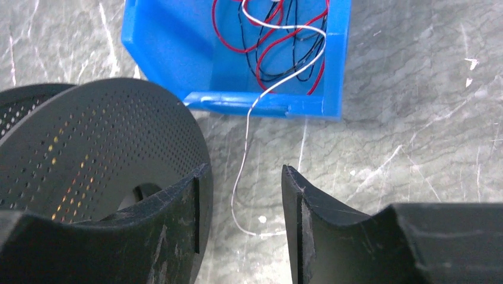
Measured only along the gripper's pointing direction, how far away from the fingertips is the blue bin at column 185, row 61? Reply in plain English.
=> 12 cm from the fingertips.
Gripper needs to go left or right to reach the blue bin? Reply in plain English.
=> I'd say left.
